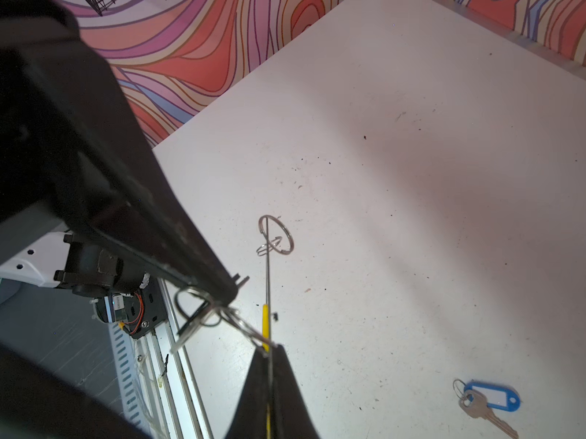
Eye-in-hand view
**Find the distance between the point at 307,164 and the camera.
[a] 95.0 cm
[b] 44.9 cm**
b

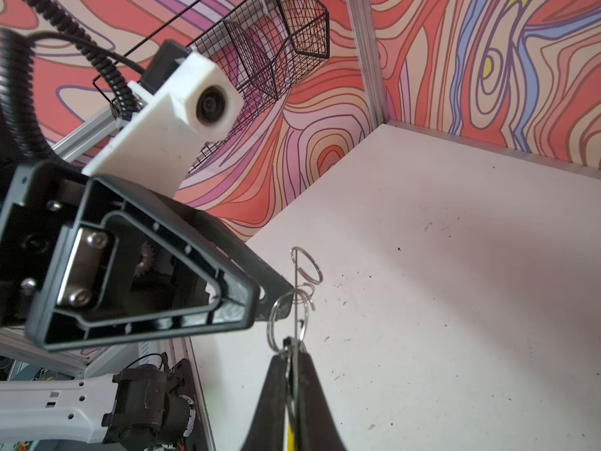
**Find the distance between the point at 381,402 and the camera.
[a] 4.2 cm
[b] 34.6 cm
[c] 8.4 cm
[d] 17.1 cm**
b

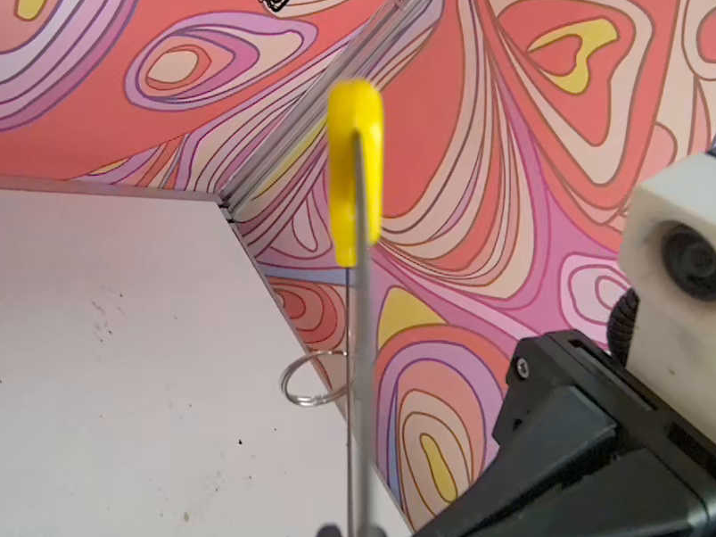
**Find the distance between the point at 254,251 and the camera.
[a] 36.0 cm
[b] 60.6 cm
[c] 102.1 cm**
c

